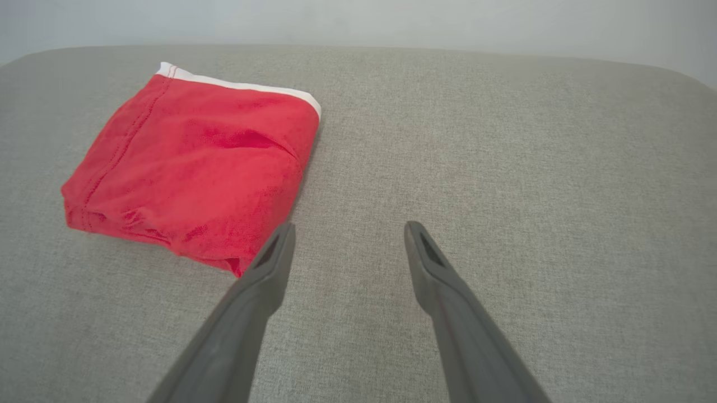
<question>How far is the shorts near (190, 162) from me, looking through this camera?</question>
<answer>0.188 meters</answer>
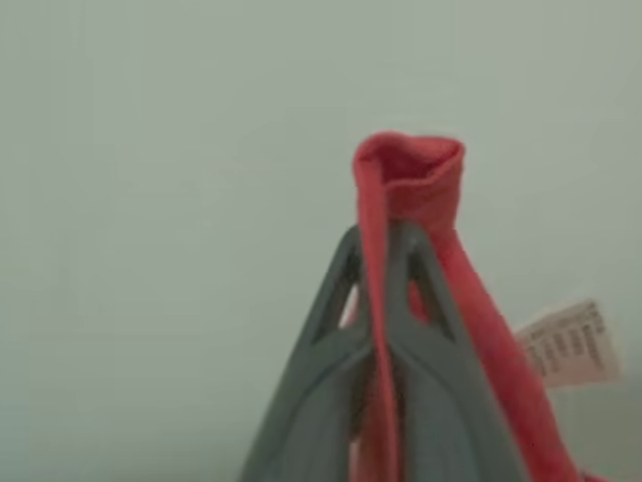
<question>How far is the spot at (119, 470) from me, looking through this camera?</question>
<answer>0.540 meters</answer>
